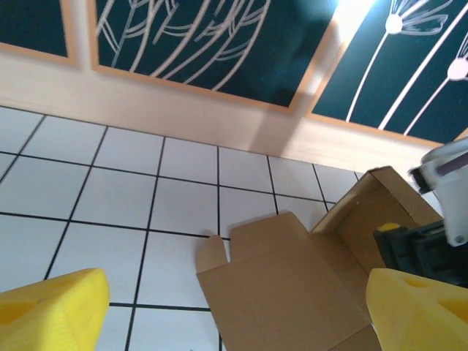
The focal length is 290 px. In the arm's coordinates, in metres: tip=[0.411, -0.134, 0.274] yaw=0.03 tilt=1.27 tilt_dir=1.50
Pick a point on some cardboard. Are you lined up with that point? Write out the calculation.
Cardboard: pixel (289, 292)
Spot straight below the gripper: below the image
Error right in the image ≈ 0.158 m
Error up in the image ≈ 0.126 m
Image right, in the arm's axes = (cos(yaw), sin(yaw)) = (cos(0.03), sin(0.03)) = (1.000, 0.030)
Image up, in the arm's axes = (-sin(yaw), cos(yaw)) = (-0.030, 1.000)
Move = error right × image right + error up × image up = 0.158 × (1.000, 0.030) + 0.126 × (-0.030, 1.000) = (0.154, 0.131) m
New position = tip + move = (0.411, -0.134) + (0.154, 0.131) = (0.565, -0.003) m
Distance to move = √(0.154² + 0.131²) = 0.202 m
Lined up (within 0.02 m)? 0.202 ≥ 0.02, so no
